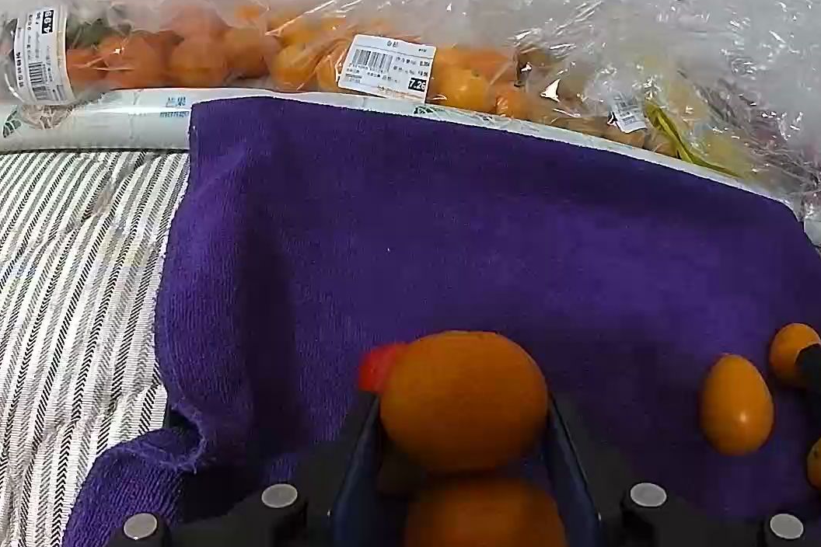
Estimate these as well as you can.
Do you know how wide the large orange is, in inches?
1.5
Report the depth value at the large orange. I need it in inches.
4.0
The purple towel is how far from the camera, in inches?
8.4
